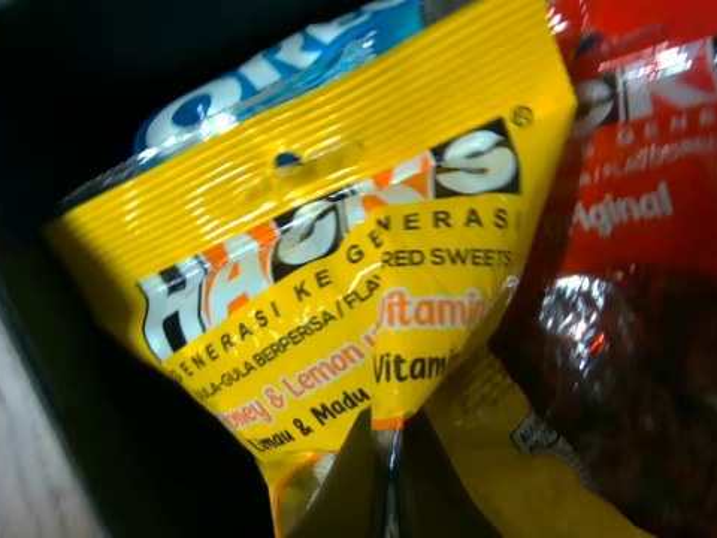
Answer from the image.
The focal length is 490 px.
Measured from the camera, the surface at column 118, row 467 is 10.4cm away.
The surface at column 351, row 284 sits 9.1cm from the camera.
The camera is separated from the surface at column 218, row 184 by 10.0cm.
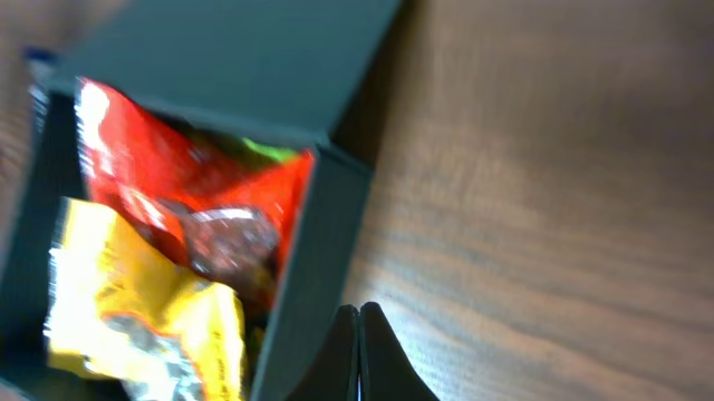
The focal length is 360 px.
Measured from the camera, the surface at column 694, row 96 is 18.4cm away.
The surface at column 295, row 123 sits 16.5cm from the camera.
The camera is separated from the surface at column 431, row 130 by 22.4cm.
